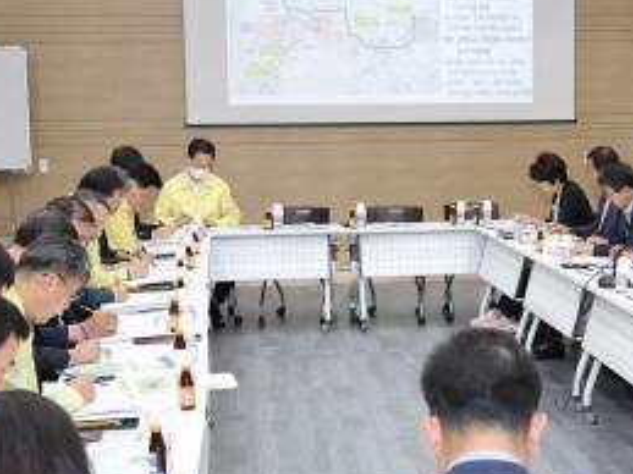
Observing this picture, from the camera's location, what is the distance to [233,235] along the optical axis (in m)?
9.65

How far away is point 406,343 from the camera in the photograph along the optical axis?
353 inches

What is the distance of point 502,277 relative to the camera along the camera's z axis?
890 centimetres

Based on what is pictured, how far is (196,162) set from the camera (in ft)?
32.6

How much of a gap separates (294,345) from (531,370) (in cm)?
703

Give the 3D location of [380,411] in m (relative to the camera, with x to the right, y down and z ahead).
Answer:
(0.34, 0.93, 7.07)

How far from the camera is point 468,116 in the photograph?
40.8ft

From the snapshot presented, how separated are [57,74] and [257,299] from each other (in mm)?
2927

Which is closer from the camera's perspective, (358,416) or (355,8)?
(358,416)

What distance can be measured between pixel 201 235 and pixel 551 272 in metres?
2.80

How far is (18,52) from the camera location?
12.1 meters

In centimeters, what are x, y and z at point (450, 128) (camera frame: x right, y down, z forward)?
(127, -103, 1252)

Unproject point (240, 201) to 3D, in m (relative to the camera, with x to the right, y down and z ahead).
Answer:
(-0.69, -0.32, 12.40)

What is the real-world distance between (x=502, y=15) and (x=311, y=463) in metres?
7.08

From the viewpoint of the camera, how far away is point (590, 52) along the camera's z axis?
12.6 meters

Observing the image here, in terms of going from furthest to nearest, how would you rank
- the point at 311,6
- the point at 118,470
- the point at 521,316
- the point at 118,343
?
1. the point at 311,6
2. the point at 521,316
3. the point at 118,343
4. the point at 118,470

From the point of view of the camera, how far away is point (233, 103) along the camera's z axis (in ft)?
40.2

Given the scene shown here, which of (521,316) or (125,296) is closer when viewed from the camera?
(125,296)

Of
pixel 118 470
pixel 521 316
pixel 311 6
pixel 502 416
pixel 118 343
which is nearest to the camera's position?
pixel 502 416

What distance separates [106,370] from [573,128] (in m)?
8.62

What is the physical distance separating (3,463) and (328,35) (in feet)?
34.5

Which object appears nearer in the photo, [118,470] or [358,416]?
[118,470]

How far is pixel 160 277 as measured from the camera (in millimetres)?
7450
